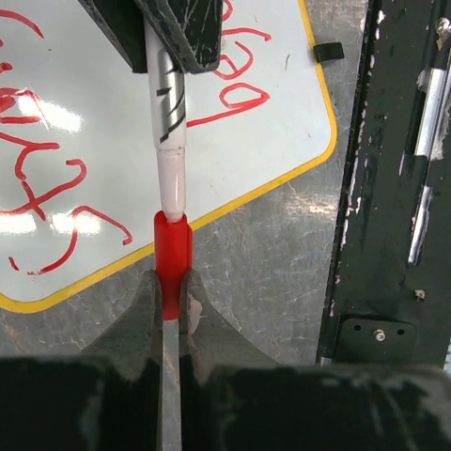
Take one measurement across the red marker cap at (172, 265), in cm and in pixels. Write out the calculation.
Real size ~ 1.2 cm
Endpoints: (156, 265), (191, 265)
Apparent size = 191 - 156 = 35 px
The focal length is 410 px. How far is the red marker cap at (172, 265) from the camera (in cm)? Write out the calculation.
Depth = focal length * real size / apparent size = 410 * 1.2 / 35 = 14.1 cm
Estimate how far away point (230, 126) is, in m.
0.271
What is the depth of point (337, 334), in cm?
39.6
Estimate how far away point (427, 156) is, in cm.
34.3
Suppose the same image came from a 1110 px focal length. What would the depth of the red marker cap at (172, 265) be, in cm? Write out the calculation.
Depth = focal length * real size / apparent size = 1110 * 1.2 / 35 = 38.1 cm
